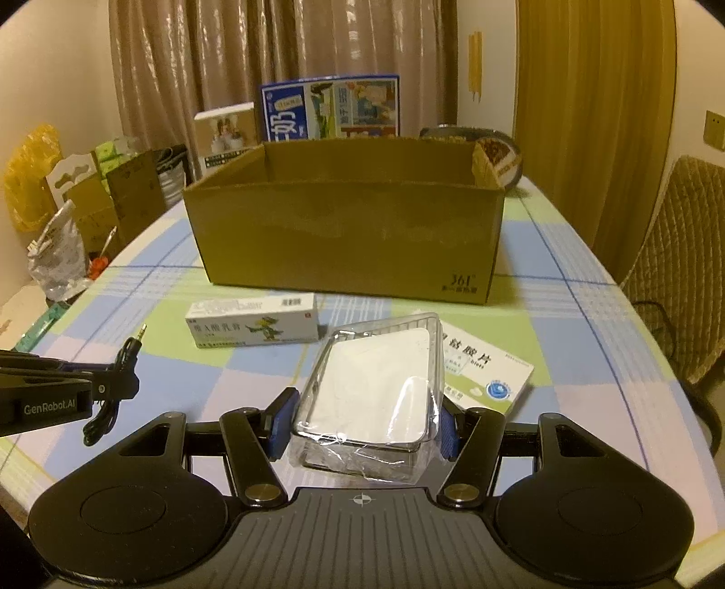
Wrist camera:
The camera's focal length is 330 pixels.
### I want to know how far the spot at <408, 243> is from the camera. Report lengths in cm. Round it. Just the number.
31

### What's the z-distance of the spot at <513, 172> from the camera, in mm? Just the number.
544

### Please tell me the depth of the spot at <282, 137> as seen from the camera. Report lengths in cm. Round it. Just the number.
61

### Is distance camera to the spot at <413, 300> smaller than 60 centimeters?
Yes.

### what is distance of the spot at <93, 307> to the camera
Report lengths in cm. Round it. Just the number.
37

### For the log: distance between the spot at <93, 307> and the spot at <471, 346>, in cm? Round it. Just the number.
48

